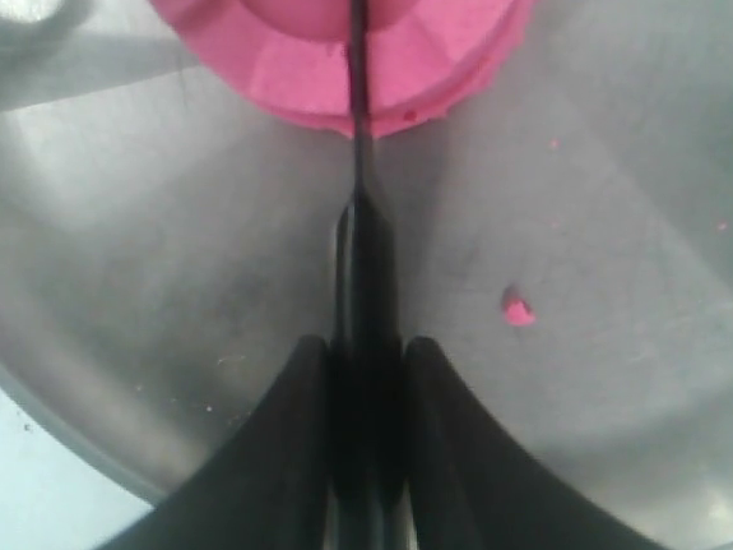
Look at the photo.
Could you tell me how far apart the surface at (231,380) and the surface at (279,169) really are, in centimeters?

4.9 centimeters.

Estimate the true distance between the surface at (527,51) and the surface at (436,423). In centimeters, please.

7.9 centimeters.

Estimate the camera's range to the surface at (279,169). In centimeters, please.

13.4 centimeters.

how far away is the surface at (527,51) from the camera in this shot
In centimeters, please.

12.5 centimeters.

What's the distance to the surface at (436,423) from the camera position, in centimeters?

8.5 centimeters.

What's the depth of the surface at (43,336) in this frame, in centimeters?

13.9 centimeters.

